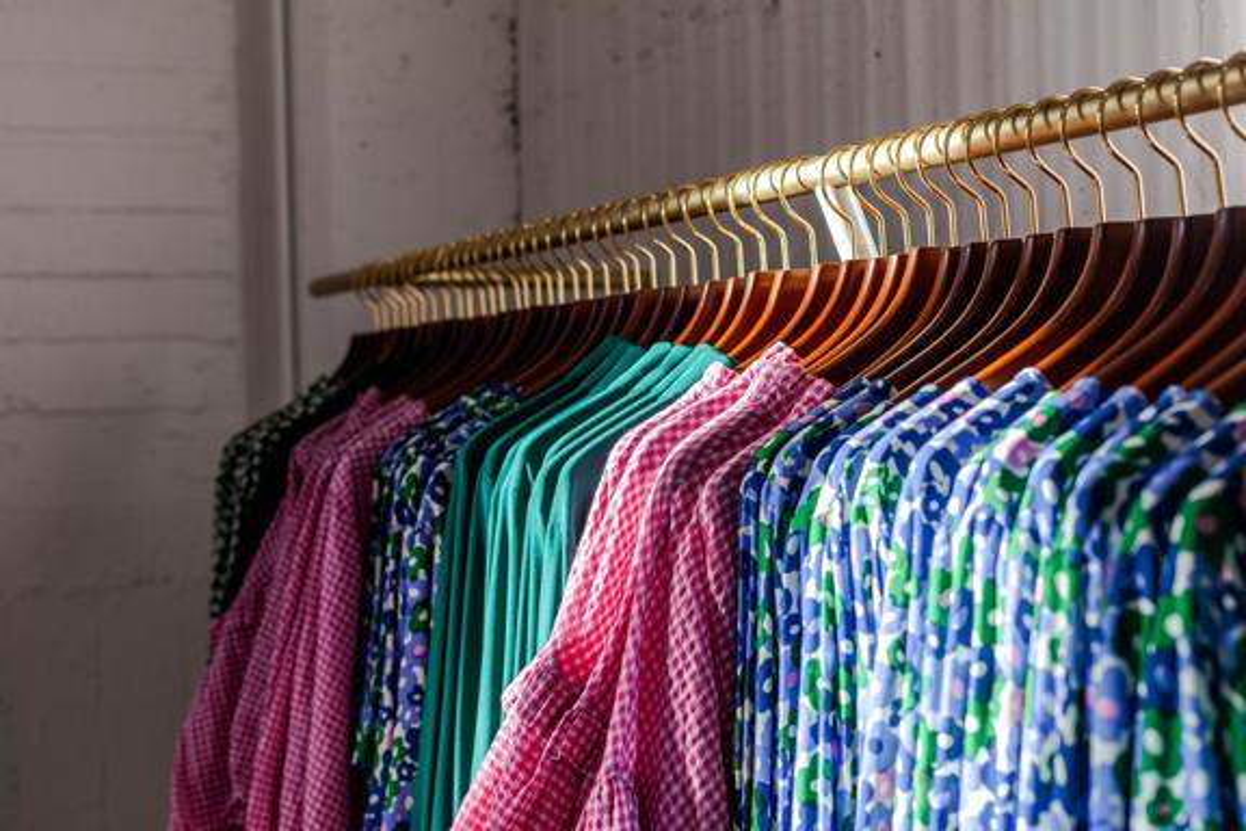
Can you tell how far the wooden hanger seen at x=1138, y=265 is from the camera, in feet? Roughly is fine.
It's about 6 ft away.

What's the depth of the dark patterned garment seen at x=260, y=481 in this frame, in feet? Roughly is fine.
10 ft.

